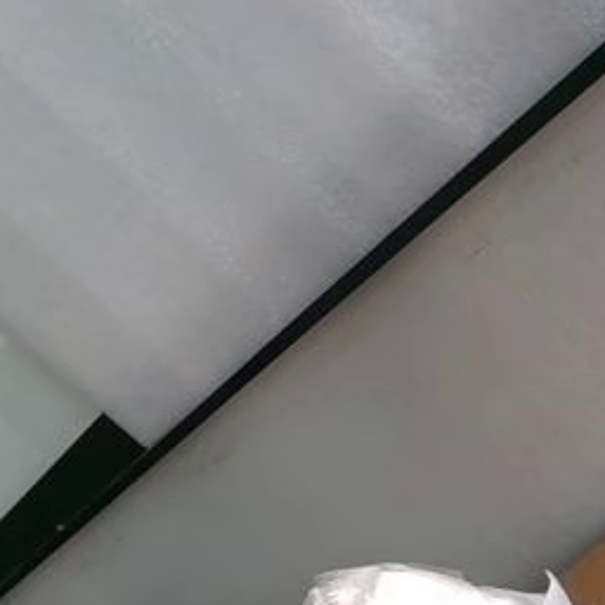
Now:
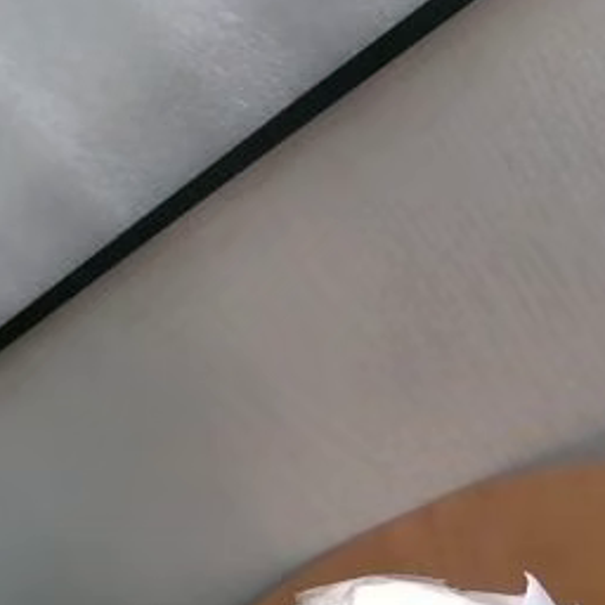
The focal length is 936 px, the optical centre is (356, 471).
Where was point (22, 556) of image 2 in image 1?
[361, 500]
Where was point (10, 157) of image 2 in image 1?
[362, 94]
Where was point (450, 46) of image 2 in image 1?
out of view
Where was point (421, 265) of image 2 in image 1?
out of view
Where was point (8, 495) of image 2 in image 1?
[349, 440]
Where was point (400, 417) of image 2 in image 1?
out of view
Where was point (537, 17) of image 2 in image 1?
out of view
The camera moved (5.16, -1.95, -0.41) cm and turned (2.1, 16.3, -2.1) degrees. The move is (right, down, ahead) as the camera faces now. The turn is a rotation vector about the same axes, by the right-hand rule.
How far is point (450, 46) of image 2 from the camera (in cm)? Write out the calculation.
Match in image 1: out of view, so can't triangulate
Estimated depth ≈ 43.4 cm
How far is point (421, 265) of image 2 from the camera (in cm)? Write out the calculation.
Match in image 1: out of view, so can't triangulate
Estimated depth ≈ 50.6 cm
